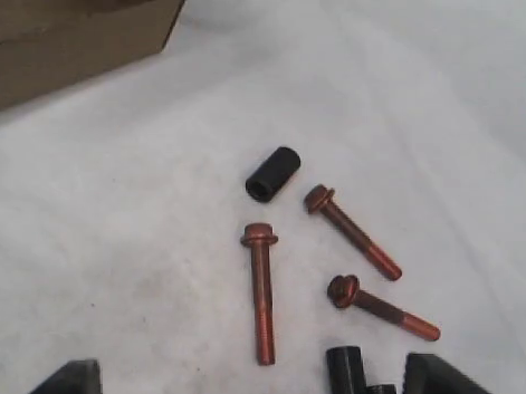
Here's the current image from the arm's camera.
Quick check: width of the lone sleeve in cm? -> 1.8
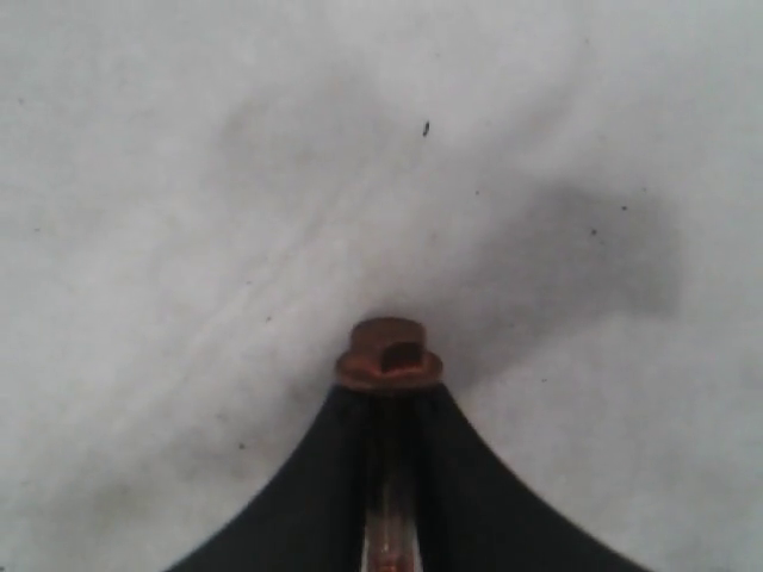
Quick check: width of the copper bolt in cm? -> 1.8
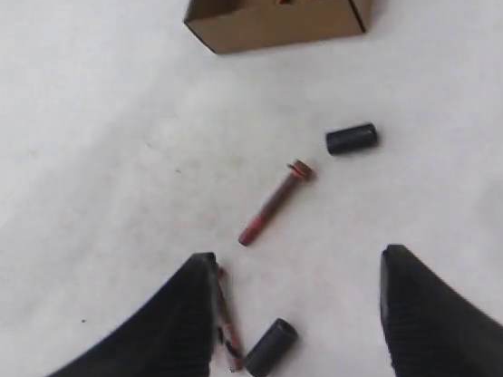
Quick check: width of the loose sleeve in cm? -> 1.9
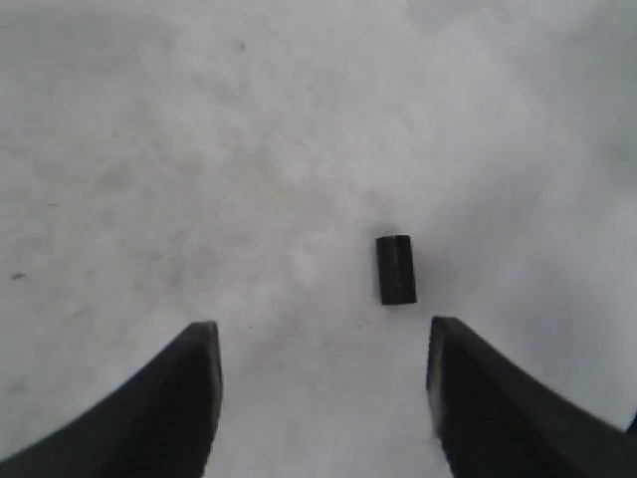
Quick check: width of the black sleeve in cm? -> 1.8
